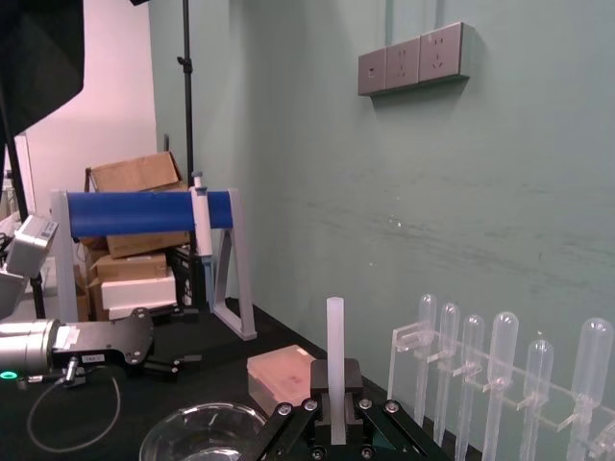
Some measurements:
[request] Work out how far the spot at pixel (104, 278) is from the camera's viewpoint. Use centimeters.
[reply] 169.2cm, roughly.
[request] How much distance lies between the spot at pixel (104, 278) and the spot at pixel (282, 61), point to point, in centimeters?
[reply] Roughly 123.0cm in a straight line.
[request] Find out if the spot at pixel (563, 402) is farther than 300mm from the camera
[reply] Yes.
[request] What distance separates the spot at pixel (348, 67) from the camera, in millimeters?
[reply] About 938mm from the camera.
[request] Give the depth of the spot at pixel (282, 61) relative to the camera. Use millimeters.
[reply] That's 1177mm.
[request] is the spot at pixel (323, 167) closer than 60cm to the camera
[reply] No.
